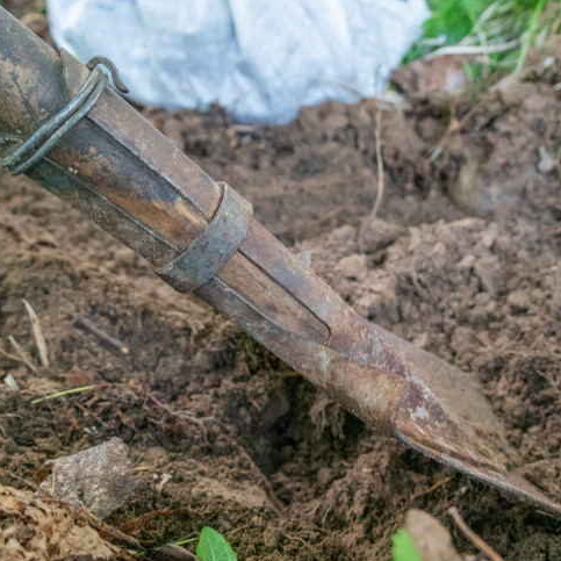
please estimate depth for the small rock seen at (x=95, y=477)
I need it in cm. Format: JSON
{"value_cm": 35.9}

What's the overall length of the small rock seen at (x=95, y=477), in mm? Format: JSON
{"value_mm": 45}

